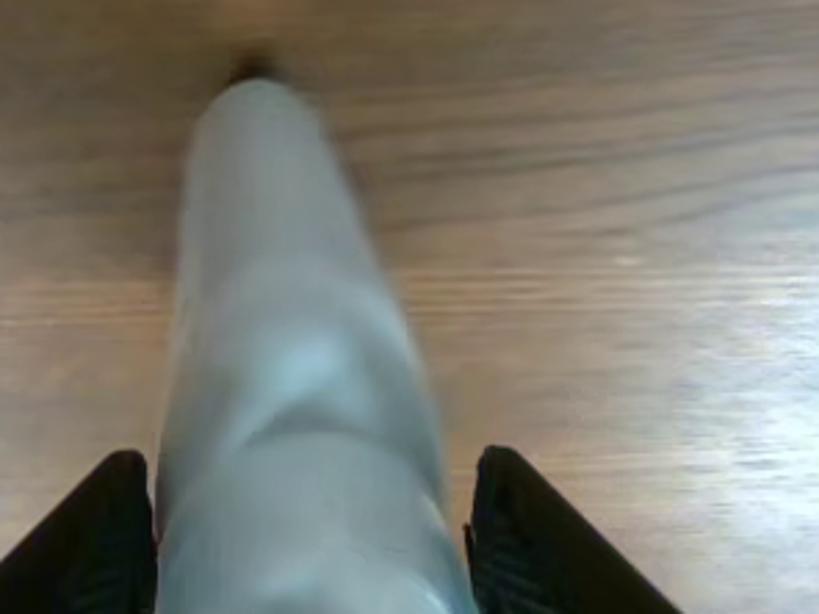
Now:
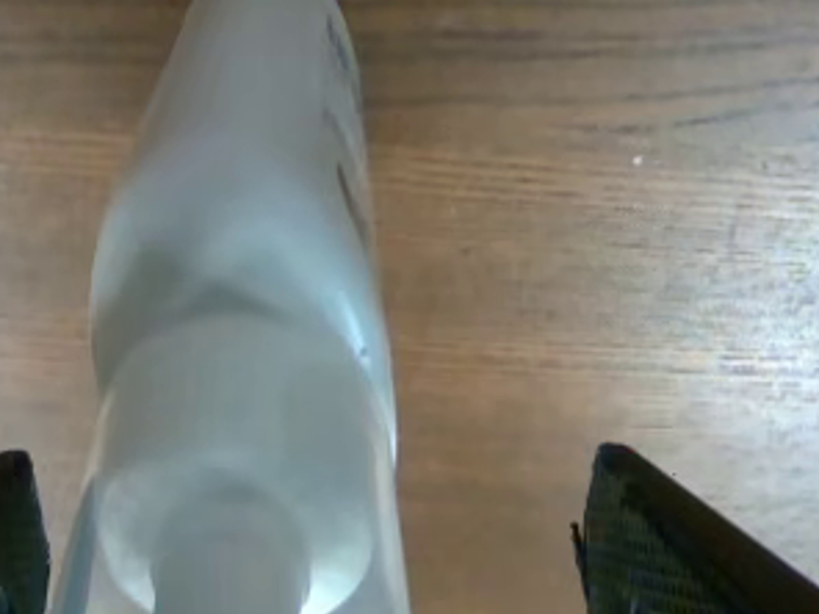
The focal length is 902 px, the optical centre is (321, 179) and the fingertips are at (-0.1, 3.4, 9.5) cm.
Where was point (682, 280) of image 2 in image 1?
[687, 378]
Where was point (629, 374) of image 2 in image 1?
[647, 480]
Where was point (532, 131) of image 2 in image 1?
[519, 242]
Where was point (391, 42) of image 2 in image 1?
[375, 170]
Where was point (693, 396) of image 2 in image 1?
[715, 497]
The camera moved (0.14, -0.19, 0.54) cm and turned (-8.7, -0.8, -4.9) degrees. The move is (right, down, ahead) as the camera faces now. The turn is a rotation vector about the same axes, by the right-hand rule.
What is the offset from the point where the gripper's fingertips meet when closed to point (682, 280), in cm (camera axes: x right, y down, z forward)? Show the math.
Match in image 1: (687, 378)
Lens distortion: small
With the camera's turn undone = (687, 378) rotated by (8.7, 0.8, 4.9) degrees = (681, 269)
Shift in y = 269 - 280 = -11 px
Pixels from centre = 269 - 179 = 90 px
Depth = (focal length × move down - pixels from centre × move ahead) / shift = (902 × (-0.19) - 90 × 0.54) / (-11) = (-171.38 - 48.6) / (-11) = -219.98 / (-11) = 20.0 cm
Right of the camera = (x - centre x) × depth / focal length = (682 - 321) × 20.0 / 902 = 8.0 cm
Down from the camera = (y - centre y) × depth / focal length = (280 - 179) × 20.0 / 902 = 2.2 cm
Offset = (right, down, depth) - fingertips = (8.0, 2.2, 20.0) - (-0.1, 3.4, 9.5) = (8.1, -1.2, 10.5) cm
Would the fingertips close on that exact spot? no
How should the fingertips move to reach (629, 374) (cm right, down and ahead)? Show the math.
Match in image 1: (647, 480)
Lens distortion: small
With the camera's turn undone = (647, 480) rotated by (8.7, 0.8, 4.9) degrees = (628, 361)
Shift in y = 361 - 374 = -13 px
Pixels from centre = 361 - 179 = 182 px
Depth = (focal length × move down - pixels from centre × move ahead) / shift = (902 × (-0.19) - 182 × 0.54) / (-13) = (-171.38 - 98.28) / (-13) = -269.66 / (-13) = 20.7 cm
Right of the camera = (x - centre x) × depth / focal length = (629 - 321) × 20.7 / 902 = 7.1 cm
Down from the camera = (y - centre y) × depth / focal length = (374 - 179) × 20.7 / 902 = 4.5 cm
Offset = (right, down, depth) - fingertips = (7.1, 4.5, 20.7) - (-0.1, 3.4, 9.5) = (7.2, 1.1, 11.2) cm
Would the fingertips close on that exact spot? no
